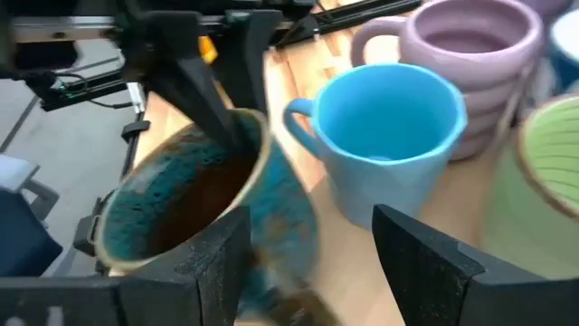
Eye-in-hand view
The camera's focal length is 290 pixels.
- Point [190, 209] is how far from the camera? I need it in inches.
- 7.2 inches
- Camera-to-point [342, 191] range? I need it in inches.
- 8.0 inches
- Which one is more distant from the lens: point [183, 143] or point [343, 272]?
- point [343, 272]
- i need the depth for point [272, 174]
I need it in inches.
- 5.0 inches
